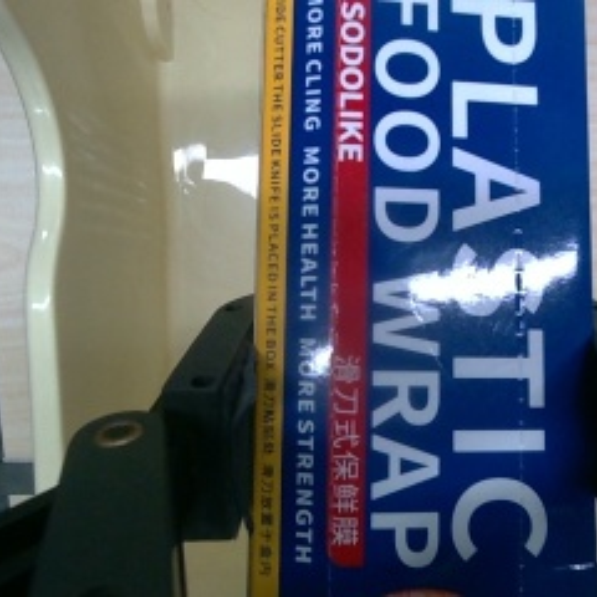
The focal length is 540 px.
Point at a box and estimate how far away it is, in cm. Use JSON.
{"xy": [424, 498], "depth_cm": 8.2}
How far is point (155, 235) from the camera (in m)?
0.317
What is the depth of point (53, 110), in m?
0.188
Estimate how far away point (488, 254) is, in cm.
8.7
